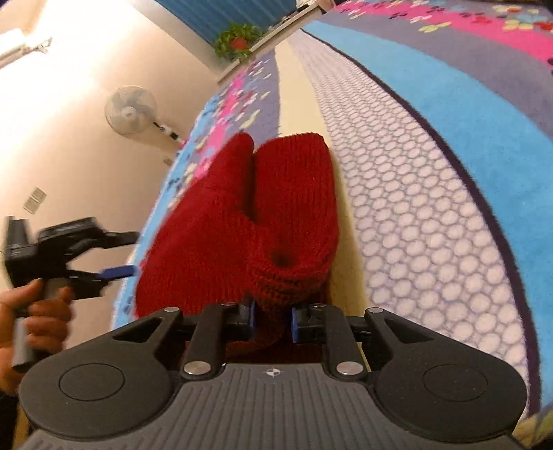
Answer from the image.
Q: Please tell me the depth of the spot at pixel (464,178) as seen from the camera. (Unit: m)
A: 0.170 m.
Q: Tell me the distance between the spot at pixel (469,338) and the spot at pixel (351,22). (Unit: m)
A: 1.004 m.
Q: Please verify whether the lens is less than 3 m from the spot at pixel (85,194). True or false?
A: True.
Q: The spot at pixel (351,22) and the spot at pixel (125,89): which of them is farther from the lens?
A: The spot at pixel (125,89).
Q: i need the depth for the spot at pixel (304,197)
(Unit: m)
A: 0.225 m.
